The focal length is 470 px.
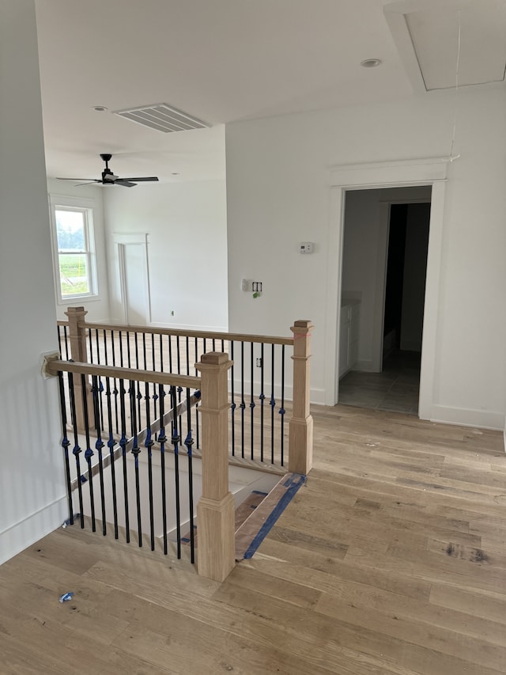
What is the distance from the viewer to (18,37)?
2205mm

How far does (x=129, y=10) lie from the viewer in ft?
8.27

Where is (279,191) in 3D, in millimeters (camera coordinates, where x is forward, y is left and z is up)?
(4555, -258, 1425)

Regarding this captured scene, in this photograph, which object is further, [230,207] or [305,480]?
[230,207]

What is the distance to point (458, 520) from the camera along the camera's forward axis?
2650 millimetres

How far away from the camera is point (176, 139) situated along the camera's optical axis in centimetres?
535

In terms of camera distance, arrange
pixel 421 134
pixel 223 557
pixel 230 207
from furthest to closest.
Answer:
pixel 230 207 → pixel 421 134 → pixel 223 557

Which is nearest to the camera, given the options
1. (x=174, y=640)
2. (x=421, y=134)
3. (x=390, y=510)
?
(x=174, y=640)

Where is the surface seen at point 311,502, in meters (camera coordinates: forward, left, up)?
(2.85, -0.36, -1.00)

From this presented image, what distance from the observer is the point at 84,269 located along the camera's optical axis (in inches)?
371

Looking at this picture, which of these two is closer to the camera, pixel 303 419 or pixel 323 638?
pixel 323 638

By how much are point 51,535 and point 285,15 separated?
310cm

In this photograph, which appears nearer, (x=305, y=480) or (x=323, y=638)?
(x=323, y=638)

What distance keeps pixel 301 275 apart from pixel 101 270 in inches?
247

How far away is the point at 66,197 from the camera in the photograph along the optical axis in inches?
345

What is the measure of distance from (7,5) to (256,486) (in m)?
3.08

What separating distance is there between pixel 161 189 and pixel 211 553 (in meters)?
8.07

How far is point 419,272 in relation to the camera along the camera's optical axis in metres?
7.44

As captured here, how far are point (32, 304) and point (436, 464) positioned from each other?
285cm

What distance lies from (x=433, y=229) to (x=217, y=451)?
2959 millimetres

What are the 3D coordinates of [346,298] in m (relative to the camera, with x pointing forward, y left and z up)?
(6.01, -1.21, 0.50)

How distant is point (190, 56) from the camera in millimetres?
3074

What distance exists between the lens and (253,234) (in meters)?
4.75
